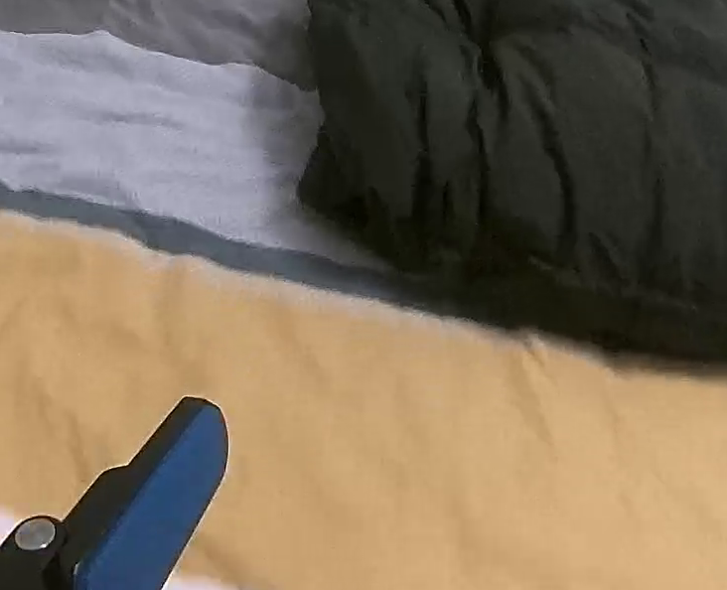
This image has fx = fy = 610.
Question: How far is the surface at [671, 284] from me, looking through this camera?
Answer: 32.0 cm.

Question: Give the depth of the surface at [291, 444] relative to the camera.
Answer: 30.2 cm.

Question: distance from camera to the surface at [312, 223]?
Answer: 38.4 cm.

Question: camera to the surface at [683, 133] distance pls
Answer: 31.2 cm.

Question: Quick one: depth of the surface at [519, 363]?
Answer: 35.2 cm.

